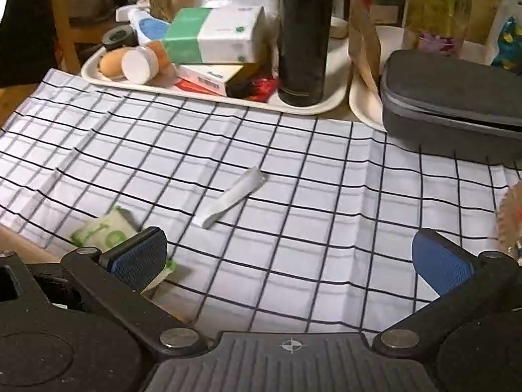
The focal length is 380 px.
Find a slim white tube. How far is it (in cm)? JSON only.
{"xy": [233, 196], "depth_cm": 39.7}
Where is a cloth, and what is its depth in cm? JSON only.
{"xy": [322, 193], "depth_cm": 40.7}
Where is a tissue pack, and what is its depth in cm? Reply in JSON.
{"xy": [215, 34], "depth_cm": 49.2}
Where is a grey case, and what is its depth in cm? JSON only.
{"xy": [457, 107], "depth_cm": 39.4}
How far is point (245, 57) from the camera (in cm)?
51.0
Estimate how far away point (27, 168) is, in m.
0.41
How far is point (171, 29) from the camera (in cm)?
51.4
